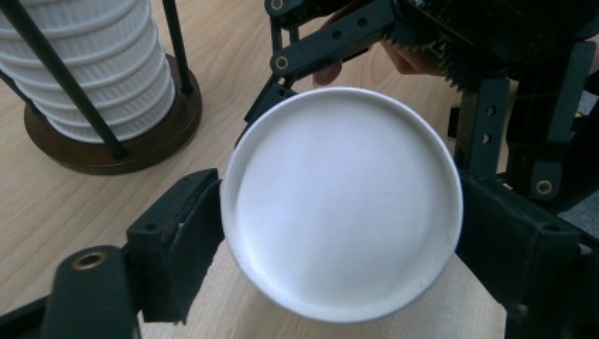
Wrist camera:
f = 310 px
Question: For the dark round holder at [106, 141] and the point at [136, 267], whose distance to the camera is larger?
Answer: the dark round holder at [106, 141]

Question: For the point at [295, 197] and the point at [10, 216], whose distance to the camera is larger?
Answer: the point at [10, 216]

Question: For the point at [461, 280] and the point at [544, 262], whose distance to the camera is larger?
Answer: the point at [461, 280]

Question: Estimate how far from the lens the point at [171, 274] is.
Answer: 6.7 cm

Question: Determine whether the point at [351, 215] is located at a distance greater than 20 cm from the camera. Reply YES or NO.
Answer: NO

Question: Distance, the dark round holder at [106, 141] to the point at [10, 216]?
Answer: 6.7 cm

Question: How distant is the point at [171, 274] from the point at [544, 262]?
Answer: 7.9 cm

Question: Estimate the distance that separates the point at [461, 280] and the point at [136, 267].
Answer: 18.2 cm

